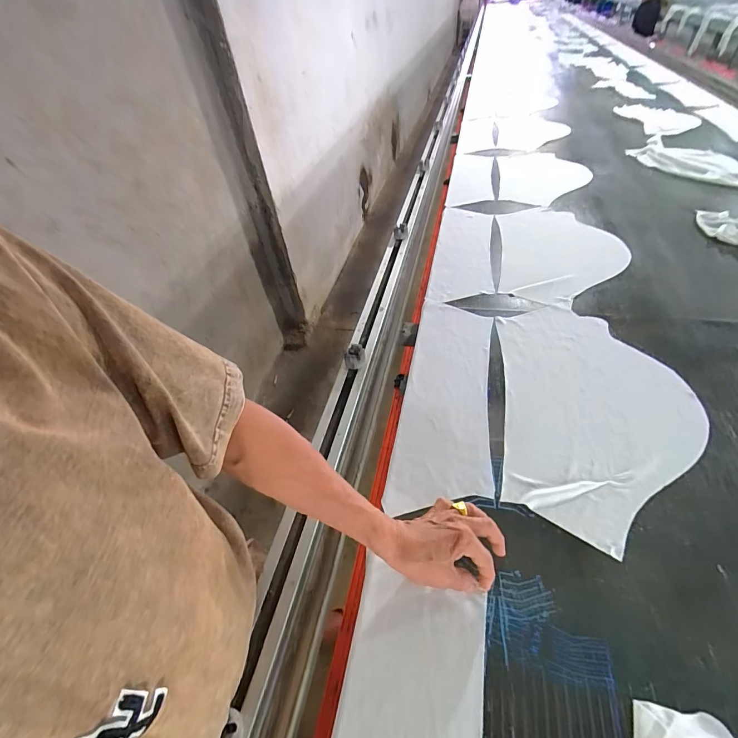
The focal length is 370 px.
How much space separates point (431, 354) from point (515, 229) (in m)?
0.583

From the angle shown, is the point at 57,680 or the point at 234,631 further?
the point at 234,631

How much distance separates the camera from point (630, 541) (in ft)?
1.507

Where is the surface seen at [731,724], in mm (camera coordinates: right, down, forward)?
(333, 327, 344)

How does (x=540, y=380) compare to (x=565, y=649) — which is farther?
(x=540, y=380)

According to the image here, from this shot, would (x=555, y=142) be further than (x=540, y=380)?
Yes

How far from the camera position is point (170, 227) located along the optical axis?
3.656 ft

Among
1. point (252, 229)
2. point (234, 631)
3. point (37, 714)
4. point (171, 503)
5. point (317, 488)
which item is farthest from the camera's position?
point (252, 229)

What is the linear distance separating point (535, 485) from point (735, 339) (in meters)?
0.535

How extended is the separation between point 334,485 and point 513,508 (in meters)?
0.262

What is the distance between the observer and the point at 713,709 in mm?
353

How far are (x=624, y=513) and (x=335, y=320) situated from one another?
171.6cm

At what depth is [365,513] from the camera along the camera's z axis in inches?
15.60

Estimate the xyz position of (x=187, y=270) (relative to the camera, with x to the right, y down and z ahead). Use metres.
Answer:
(-0.588, -0.318, 1.212)

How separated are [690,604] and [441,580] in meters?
0.282

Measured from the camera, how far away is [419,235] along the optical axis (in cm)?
102.4

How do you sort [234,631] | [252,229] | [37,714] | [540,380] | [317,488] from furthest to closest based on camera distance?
[252,229]
[540,380]
[317,488]
[234,631]
[37,714]

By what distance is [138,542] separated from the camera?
0.212 m

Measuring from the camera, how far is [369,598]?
44.5 centimetres

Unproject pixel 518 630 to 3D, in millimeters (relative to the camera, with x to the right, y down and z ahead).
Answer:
(164, 286, 409)

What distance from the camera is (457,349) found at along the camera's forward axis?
2.419 feet

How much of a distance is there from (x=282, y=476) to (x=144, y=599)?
17.3cm

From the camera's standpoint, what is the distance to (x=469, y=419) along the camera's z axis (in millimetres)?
617
